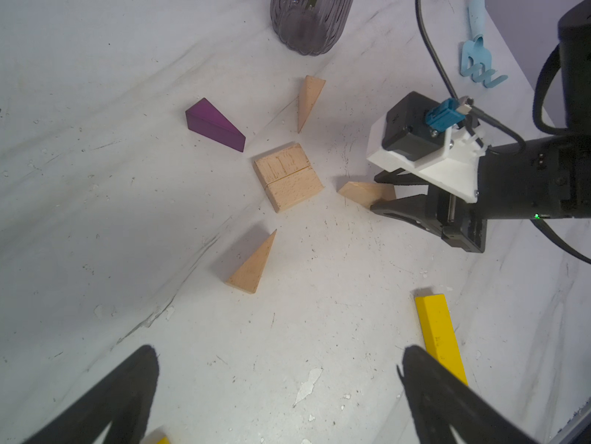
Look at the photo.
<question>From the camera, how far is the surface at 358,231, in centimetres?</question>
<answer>It's 29.2 cm away.</answer>
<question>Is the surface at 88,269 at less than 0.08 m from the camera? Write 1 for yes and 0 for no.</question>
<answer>0</answer>
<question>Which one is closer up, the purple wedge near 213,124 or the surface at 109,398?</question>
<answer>The surface at 109,398, I think.</answer>
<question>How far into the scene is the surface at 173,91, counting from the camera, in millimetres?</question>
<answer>I'd say 267 mm.</answer>
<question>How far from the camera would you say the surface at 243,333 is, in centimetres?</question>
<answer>I'd say 22.7 cm.</answer>
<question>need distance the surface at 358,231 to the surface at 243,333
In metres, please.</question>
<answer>Best guess: 0.161 m.</answer>
